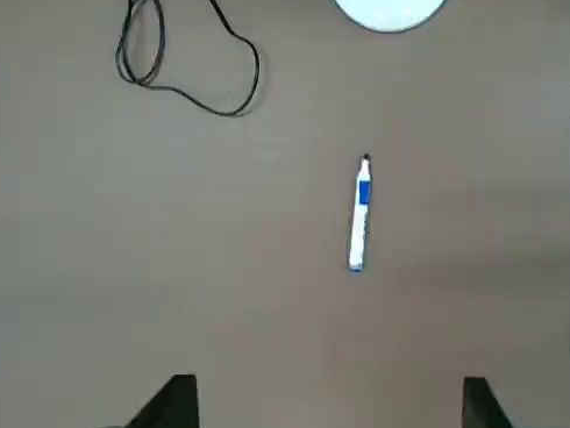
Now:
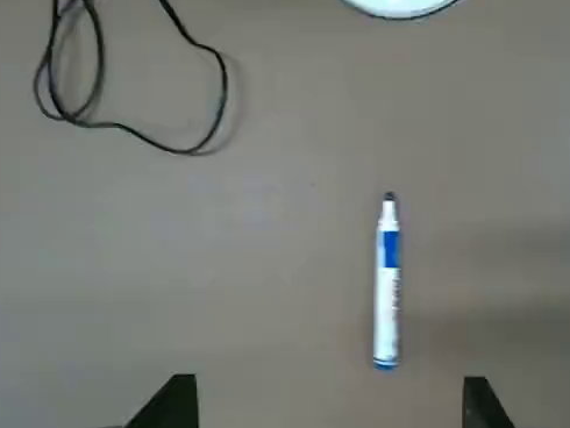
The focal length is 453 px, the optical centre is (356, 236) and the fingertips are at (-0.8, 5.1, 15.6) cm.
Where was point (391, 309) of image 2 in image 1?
[361, 232]
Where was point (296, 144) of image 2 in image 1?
[305, 115]
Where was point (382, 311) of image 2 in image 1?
[355, 234]
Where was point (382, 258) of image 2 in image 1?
[358, 198]
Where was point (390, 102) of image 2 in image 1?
[373, 91]
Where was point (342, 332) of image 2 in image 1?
[327, 247]
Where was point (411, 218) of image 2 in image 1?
[380, 172]
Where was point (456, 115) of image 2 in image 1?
[417, 104]
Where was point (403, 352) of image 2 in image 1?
[367, 262]
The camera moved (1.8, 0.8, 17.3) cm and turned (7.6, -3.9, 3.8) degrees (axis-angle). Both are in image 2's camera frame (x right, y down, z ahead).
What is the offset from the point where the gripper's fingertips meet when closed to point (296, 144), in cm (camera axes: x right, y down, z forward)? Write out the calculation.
Match in image 1: (305, 115)
Lens distortion: small
Without the rotation = (305, 115) rotated by (-7.6, 3.9, -3.8) degrees = (331, 180)
Shift in y = 180 - 144 = 36 px
Pixels from centre = 180 - 236 = -56 px
Depth = (focal length × move down - pixels from centre × move ahead) / shift = (453 × 0.8 - (-56) × 17.3) / 36 = (362.4 - (-968.8)) / 36 = 1331.2 / 36 = 37.0 cm
Right of the camera = (x - centre x) × depth / focal length = (296 - 356) × 37.0 / 453 = -4.9 cm
Down from the camera = (y - centre y) × depth / focal length = (144 - 236) × 37.0 / 453 = -7.5 cm
Offset = (right, down, depth) - fingertips = (-4.9, -7.5, 37.0) - (-0.8, 5.1, 15.6) = (-4.1, -12.6, 21.4) cm
If I closed now, would that point be between the fingertips? no
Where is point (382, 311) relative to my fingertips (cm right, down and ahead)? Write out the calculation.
Match in image 1: (355, 234)
Lens distortion: small
Without the rotation = (355, 234) rotated by (-7.6, 3.9, -3.8) degrees = (388, 293)
Shift in y = 293 - 311 = -18 px
Pixels from centre = 293 - 236 = 57 px
Depth = (focal length × move down - pixels from centre × move ahead) / shift = (453 × 0.8 - 57 × 17.3) / (-18) = (362.4 - 986.1) / (-18) = -623.7 / (-18) = 34.7 cm
Right of the camera = (x - centre x) × depth / focal length = (382 - 356) × 34.7 / 453 = 2.0 cm
Down from the camera = (y - centre y) × depth / focal length = (311 - 236) × 34.7 / 453 = 5.7 cm
Offset = (right, down, depth) - fingertips = (2.0, 5.7, 34.7) - (-0.8, 5.1, 15.6) = (2.8, 0.6, 19.1) cm
If I closed now, would that point be between the fingertips? no
